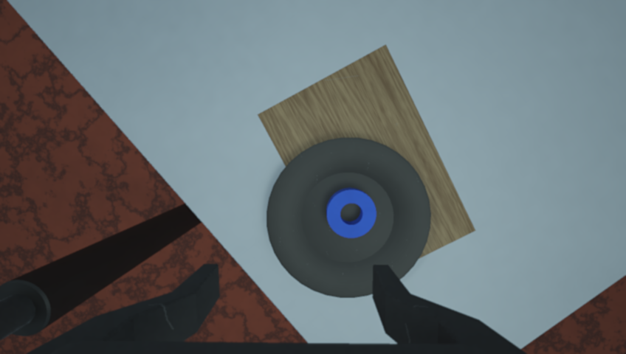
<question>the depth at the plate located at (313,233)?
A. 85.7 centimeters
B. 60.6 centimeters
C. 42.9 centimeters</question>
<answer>C</answer>
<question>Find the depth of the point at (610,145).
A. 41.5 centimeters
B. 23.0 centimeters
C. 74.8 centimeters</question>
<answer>A</answer>
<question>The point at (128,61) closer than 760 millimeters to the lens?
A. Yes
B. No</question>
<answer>A</answer>
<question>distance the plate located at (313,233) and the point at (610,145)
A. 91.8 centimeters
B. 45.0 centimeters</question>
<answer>B</answer>
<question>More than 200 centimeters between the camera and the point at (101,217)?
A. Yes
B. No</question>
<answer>B</answer>
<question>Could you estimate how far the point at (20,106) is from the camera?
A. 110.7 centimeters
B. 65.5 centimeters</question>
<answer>A</answer>
